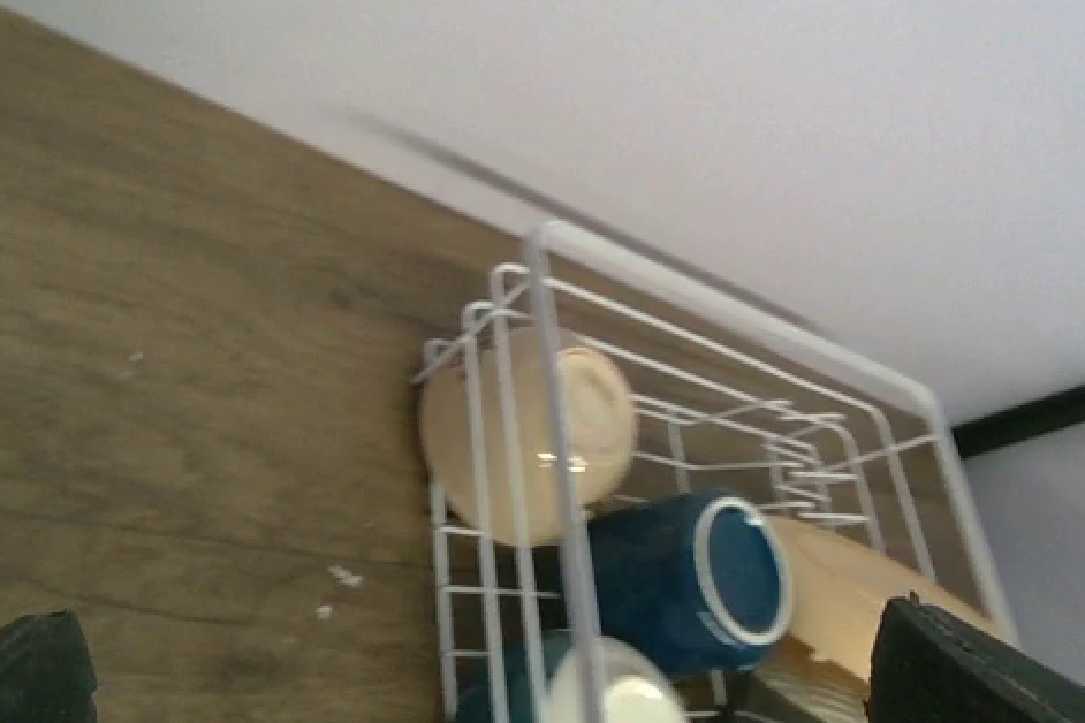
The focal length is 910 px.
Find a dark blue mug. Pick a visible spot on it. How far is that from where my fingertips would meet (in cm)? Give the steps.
Where the fingertips would meet: pixel (480, 663), depth ≈ 9.5 cm
Dark blue mug: pixel (692, 581), depth ≈ 41.1 cm
Ahead = object depth − fingertip depth = 41.1 − 9.5 = 31.6 cm
Right of the fingertips ≈ 9.8 cm
Down from the fingertips ≈ 7.8 cm
Distance = √(ahead² + right² + down²) = √(31.6² + 9.8² + 7.8²) = 34.0 cm
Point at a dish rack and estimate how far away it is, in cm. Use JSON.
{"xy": [867, 475], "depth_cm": 79.2}
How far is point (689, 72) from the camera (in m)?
0.468
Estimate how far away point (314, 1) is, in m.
0.416
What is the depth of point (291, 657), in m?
0.374
